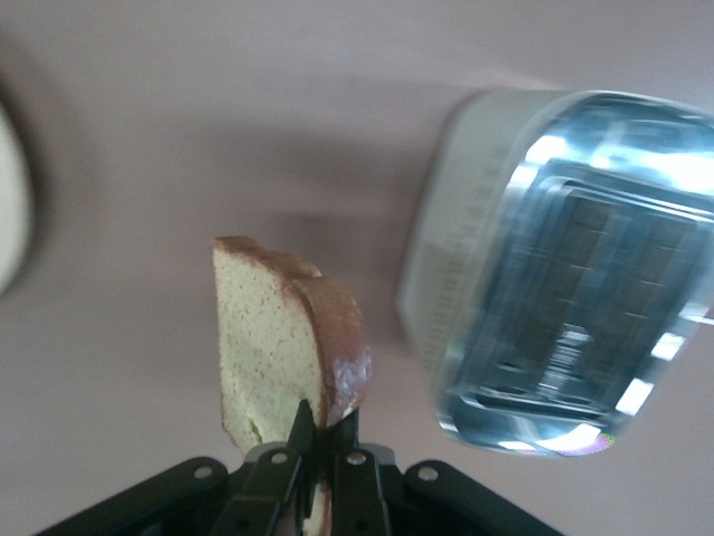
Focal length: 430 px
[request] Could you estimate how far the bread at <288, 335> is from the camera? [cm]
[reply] about 16.2 centimetres
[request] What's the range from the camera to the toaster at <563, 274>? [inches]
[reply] about 10.5 inches
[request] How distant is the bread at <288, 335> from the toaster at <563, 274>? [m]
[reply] about 0.186 metres
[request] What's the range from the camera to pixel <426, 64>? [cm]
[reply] about 37.7 centimetres
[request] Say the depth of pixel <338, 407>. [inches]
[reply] about 5.6 inches
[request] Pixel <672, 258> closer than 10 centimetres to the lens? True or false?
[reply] false
